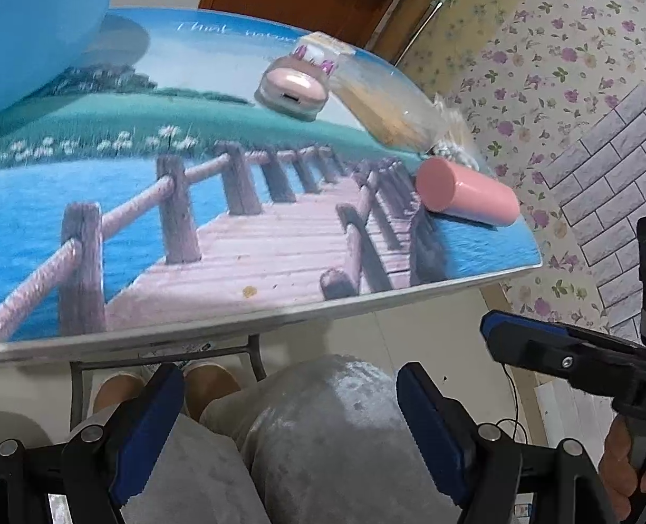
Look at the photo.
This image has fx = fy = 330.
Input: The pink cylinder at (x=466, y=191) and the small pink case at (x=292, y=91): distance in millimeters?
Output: 114
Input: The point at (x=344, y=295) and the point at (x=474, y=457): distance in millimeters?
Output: 74
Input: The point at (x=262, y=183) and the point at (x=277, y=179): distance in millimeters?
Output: 9
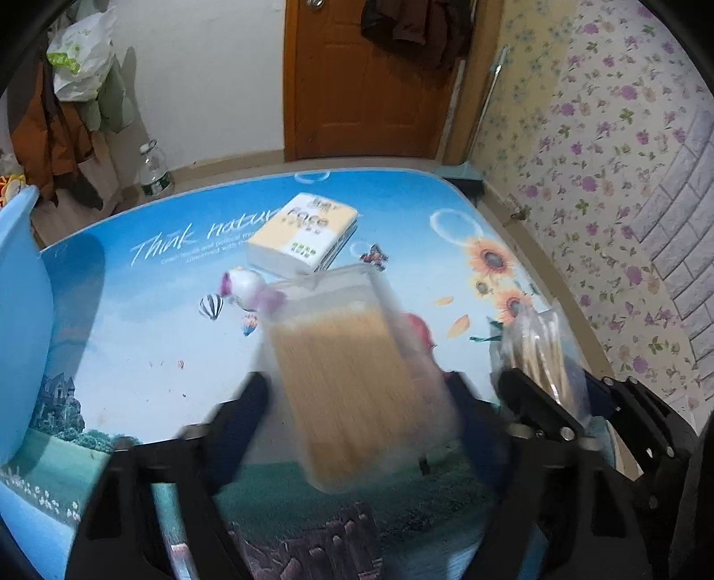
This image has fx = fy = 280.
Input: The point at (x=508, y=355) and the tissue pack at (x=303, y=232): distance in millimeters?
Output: 133
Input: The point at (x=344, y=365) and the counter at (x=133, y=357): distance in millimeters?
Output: 124
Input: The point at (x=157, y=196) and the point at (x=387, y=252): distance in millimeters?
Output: 1408
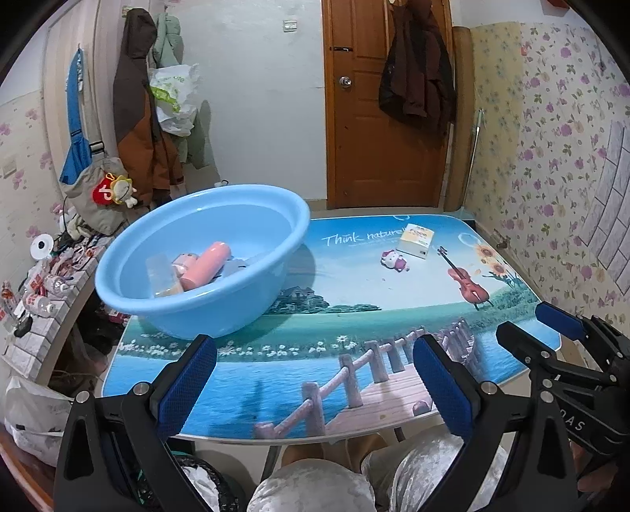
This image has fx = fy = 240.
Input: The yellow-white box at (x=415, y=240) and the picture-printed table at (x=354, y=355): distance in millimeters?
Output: 202
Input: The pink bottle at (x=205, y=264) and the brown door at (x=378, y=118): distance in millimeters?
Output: 1488
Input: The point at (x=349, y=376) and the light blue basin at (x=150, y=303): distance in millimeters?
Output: 175
